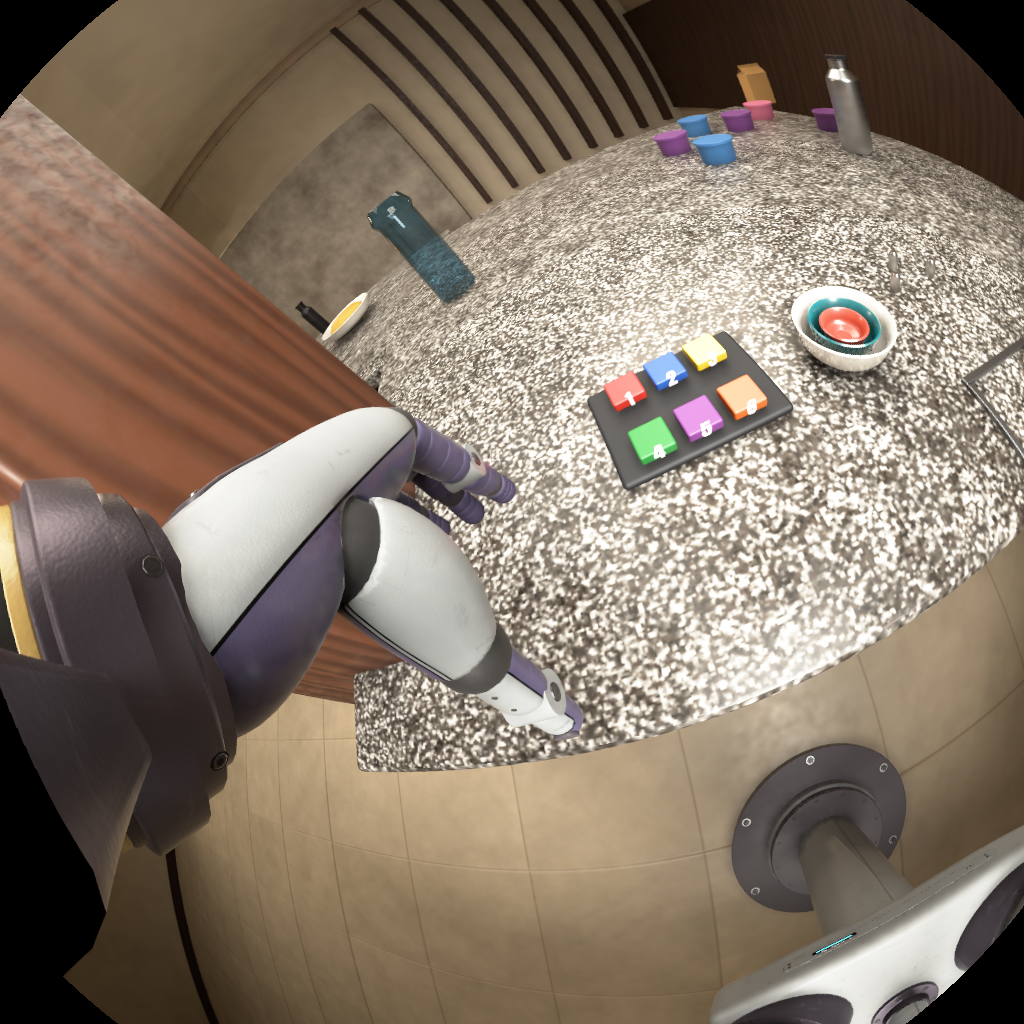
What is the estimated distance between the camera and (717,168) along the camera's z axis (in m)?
0.647

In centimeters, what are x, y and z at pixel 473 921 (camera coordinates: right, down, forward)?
(-14.8, 157.8, 89.7)

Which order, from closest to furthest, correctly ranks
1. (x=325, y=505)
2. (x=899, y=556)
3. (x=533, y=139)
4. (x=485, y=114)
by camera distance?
(x=325, y=505) < (x=899, y=556) < (x=485, y=114) < (x=533, y=139)

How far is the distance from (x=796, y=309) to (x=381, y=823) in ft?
7.029

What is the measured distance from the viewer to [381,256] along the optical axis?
3.233 meters

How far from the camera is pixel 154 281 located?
0.877 feet

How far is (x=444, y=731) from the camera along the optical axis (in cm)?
40.2

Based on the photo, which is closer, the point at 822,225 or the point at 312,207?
the point at 822,225

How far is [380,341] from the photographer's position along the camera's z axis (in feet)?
3.767

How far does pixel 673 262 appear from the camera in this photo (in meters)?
0.554

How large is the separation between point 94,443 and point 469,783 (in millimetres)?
1518

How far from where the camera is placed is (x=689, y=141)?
82.1cm

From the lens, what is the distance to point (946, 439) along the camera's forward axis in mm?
218

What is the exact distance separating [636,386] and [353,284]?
4164 millimetres

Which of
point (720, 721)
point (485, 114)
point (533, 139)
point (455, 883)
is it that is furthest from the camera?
point (533, 139)

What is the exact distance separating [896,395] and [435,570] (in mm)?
503

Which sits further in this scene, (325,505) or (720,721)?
(720,721)

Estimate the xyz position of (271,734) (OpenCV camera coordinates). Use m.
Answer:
(-1.635, 1.513, 1.993)

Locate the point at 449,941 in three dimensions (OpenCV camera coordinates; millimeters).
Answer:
(-255, 1753, 870)

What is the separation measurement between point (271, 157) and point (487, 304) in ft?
12.916

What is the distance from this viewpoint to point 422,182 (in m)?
2.675

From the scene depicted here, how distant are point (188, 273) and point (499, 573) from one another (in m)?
0.587

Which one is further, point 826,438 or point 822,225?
point 822,225
